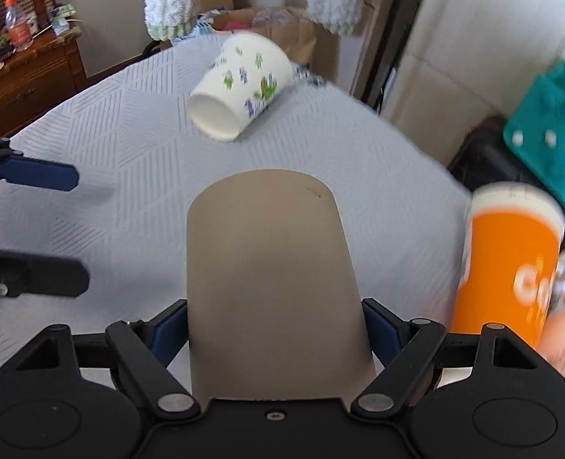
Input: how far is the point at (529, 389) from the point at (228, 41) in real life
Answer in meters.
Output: 0.316 meters
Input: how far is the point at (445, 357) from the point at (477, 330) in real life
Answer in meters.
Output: 0.121 meters
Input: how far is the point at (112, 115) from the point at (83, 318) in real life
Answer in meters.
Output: 0.199 meters
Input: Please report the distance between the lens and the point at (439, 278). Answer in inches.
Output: 9.5 inches
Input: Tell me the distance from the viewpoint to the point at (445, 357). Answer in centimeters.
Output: 8.1 centimeters
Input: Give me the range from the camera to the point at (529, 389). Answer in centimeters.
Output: 5.2 centimeters
